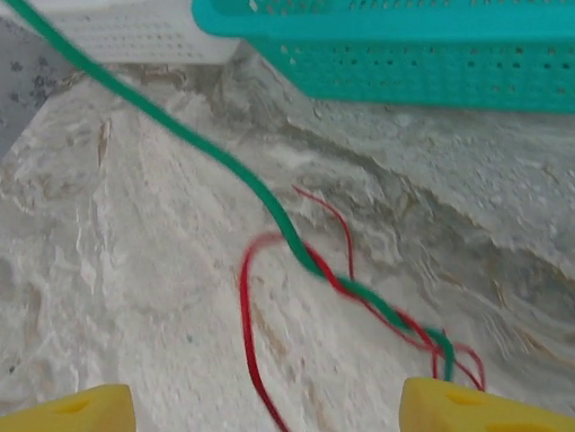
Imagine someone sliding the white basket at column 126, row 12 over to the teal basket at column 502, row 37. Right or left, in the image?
right
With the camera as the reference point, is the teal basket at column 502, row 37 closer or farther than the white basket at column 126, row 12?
closer
